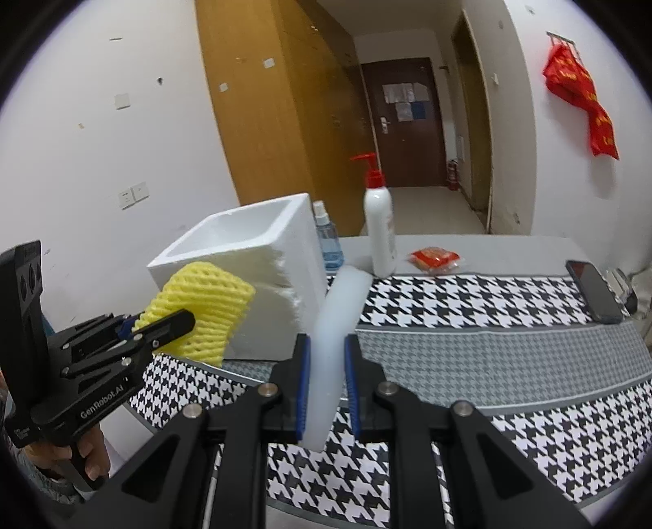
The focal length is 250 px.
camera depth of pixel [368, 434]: 6.5 cm
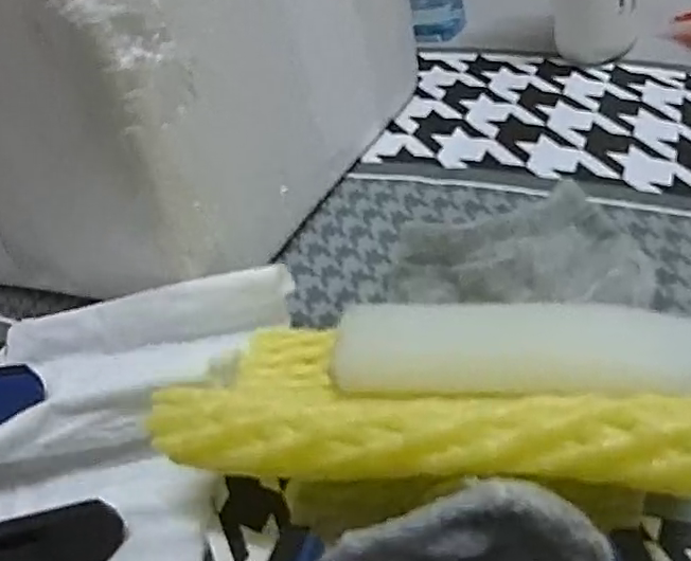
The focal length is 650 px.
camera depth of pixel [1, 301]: 25.5 cm
